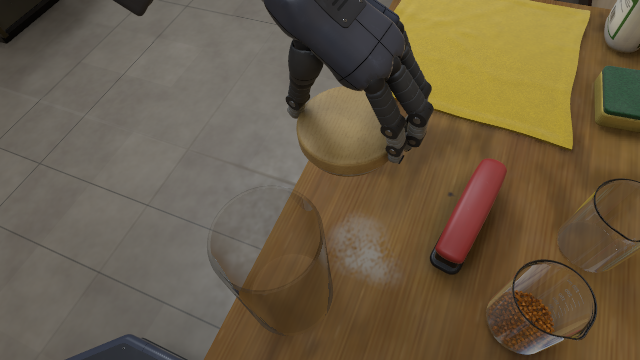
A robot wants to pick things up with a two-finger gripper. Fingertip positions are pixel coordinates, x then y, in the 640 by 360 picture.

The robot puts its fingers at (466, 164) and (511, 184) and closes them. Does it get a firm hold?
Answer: No

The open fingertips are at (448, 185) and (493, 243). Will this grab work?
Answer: Yes

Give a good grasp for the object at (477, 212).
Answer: [[447, 203], [493, 225]]

